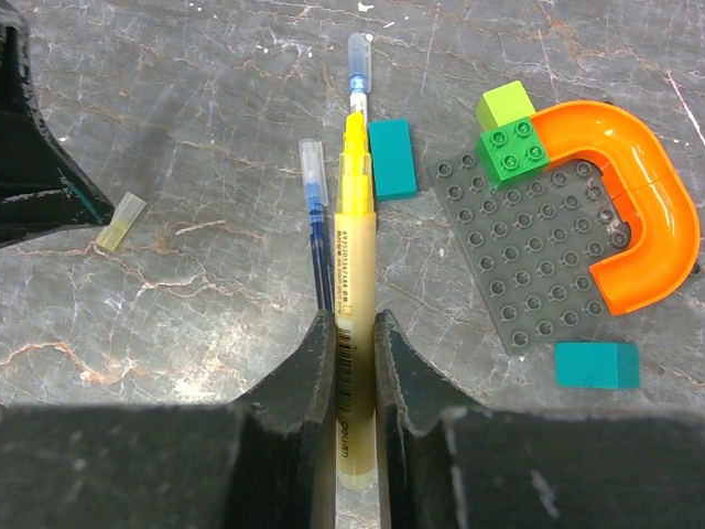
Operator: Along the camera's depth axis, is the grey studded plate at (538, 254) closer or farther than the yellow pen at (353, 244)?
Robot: Farther
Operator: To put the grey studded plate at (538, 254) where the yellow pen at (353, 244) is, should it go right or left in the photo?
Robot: Left
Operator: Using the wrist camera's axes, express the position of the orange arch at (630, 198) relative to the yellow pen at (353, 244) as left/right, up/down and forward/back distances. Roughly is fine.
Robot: Right 16 cm / up 3 cm / forward 15 cm
